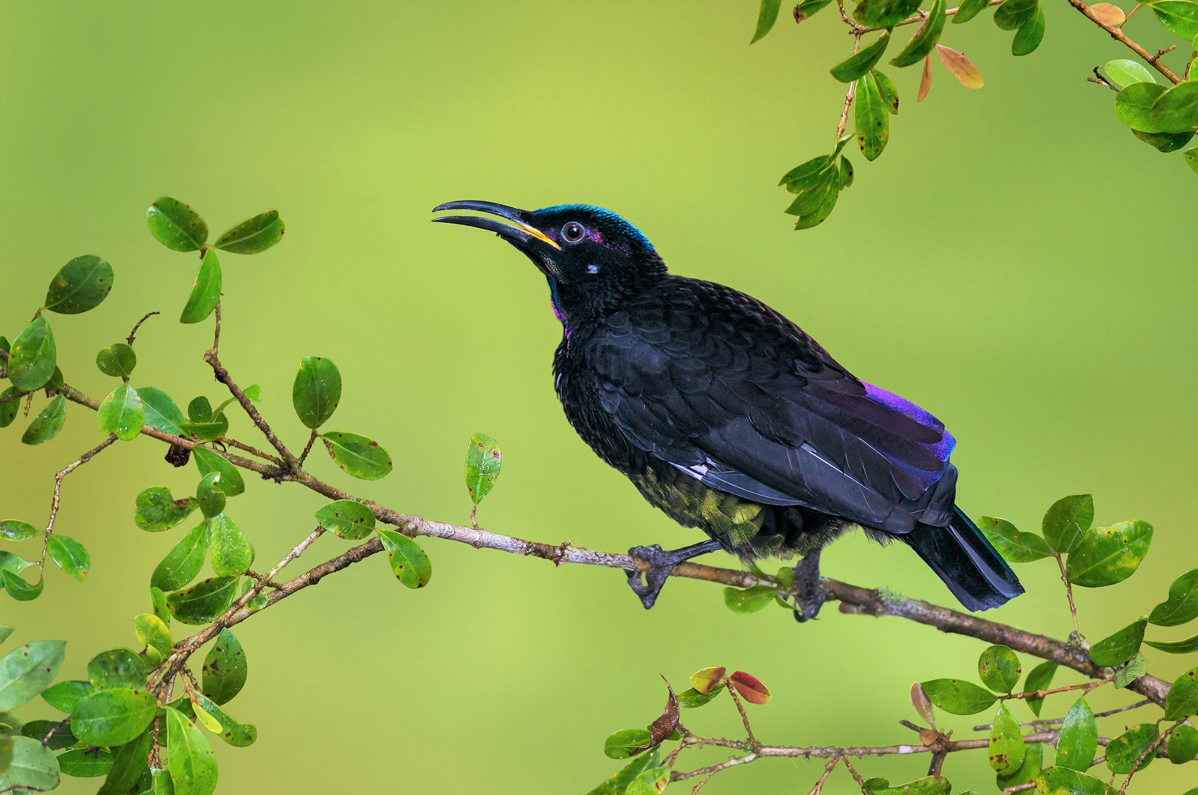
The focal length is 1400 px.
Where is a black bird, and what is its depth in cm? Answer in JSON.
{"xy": [736, 412], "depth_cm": 46.4}
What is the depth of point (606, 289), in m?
0.51
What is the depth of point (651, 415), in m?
0.47
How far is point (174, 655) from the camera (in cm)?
37.1
